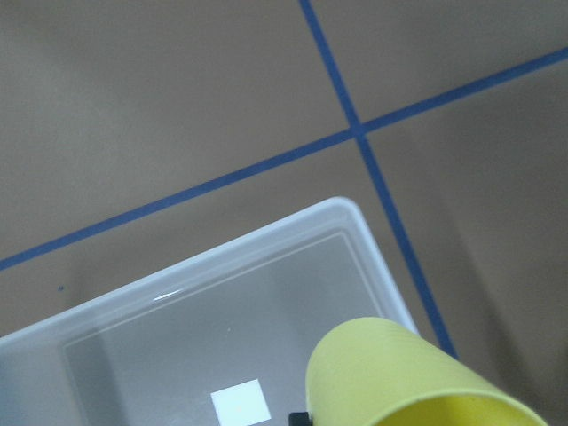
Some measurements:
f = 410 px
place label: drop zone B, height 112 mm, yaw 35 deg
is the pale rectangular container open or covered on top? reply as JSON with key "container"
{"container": "open"}

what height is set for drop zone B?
The height for drop zone B is 112 mm.

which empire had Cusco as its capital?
the Inca Empire

in the picture how much farther away point (7, 322) is than point (288, 400)
Report lengths in meters.
Just about 0.055 metres.

Camera-to-pale yellow cup near (390, 373) range (meters)?
The depth is 0.132 metres.

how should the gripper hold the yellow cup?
Grip it gently by the wall so the cup doesn't get squashed or slip.

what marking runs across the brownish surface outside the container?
crossing blue lines

